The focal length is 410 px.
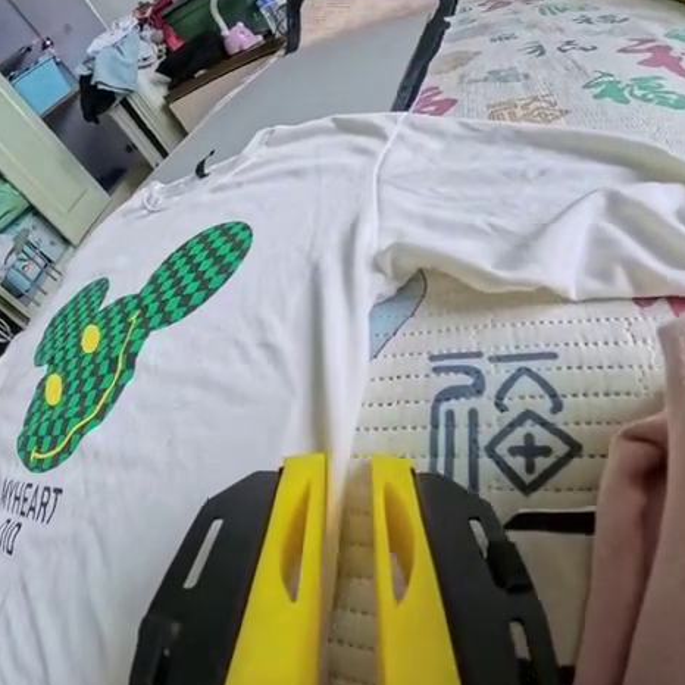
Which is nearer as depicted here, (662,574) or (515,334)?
(662,574)

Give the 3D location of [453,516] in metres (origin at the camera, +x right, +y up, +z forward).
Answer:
(0.026, -0.039, 0.086)

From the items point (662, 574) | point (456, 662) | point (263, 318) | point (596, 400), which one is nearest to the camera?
point (456, 662)

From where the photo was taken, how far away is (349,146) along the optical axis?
1.352ft

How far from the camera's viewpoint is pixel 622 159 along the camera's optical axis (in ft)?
0.902

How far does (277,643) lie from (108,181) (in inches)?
129.42

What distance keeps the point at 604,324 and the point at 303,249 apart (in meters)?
0.207

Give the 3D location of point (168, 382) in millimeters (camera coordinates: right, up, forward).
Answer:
(-121, -23, 274)

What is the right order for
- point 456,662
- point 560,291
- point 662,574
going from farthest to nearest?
1. point 560,291
2. point 662,574
3. point 456,662

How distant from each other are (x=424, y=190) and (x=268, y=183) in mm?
177

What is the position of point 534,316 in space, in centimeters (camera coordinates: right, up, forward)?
(10.2, 1.8, 21.2)

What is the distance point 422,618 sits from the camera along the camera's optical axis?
6.1 centimetres

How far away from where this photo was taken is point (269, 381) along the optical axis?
0.761 ft

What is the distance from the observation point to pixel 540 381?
7.33 inches

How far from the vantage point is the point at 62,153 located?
2132mm

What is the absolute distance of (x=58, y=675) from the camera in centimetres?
15.8

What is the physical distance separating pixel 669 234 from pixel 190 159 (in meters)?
0.713

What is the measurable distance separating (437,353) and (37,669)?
32.3cm

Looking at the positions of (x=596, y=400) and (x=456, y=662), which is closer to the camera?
(x=456, y=662)

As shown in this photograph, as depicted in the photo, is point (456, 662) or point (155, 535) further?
point (155, 535)

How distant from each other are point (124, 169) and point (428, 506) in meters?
3.334

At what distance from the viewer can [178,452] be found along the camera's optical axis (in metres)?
0.228

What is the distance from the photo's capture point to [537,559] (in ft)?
0.412
